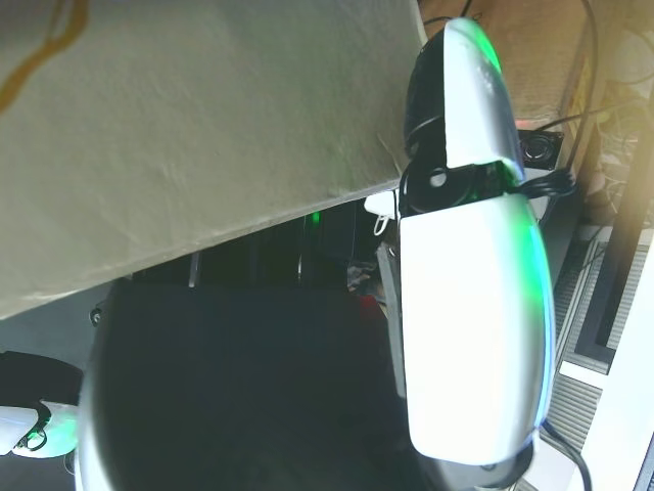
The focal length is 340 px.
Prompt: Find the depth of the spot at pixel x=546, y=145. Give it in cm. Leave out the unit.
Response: 43.8

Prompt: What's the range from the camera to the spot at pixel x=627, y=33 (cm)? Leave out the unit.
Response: 46.9

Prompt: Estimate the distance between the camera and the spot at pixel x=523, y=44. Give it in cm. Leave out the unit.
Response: 45.7

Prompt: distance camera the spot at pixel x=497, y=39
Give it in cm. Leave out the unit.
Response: 48.0

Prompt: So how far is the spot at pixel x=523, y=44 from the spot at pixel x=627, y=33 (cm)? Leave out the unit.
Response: 16.7

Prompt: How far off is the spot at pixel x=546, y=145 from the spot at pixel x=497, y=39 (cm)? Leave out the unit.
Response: 18.1

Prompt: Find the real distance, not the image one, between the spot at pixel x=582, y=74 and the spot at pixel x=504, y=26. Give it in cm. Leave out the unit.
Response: 13.1

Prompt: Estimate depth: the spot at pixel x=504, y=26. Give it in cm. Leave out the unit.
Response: 47.5

